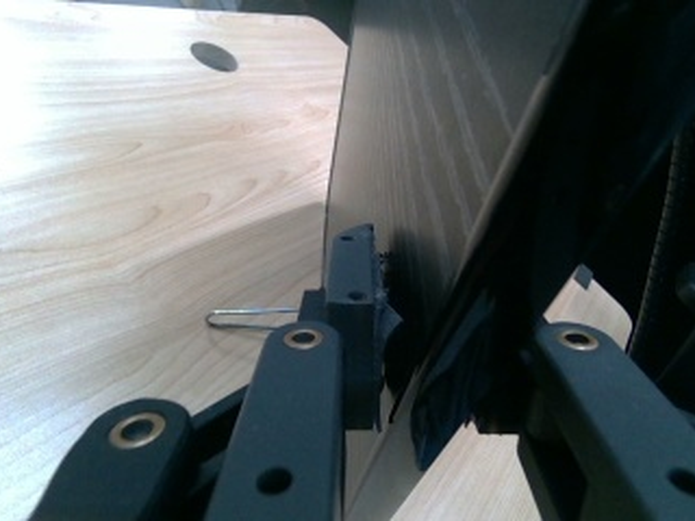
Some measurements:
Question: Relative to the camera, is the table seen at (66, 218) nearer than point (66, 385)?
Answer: no

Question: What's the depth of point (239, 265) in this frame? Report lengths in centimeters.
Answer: 33.0

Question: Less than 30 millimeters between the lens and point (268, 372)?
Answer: no

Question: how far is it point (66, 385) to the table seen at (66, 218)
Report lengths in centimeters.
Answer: 11.0

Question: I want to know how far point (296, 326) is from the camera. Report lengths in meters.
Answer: 0.080

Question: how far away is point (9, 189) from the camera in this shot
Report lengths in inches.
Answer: 11.3

